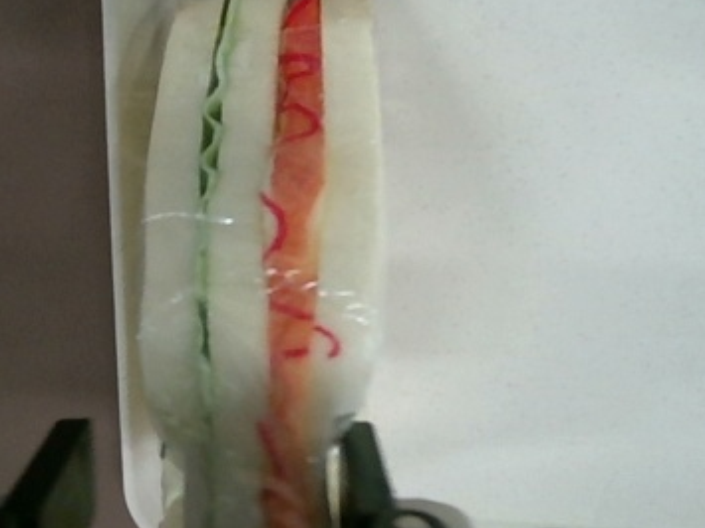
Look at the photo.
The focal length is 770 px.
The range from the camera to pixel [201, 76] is 6.3 inches.
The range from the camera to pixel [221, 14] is 6.9 inches.
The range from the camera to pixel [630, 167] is 8.3 inches.
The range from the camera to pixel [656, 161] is 8.3 inches.
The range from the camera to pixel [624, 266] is 8.9 inches.
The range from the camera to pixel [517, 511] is 10.6 inches.
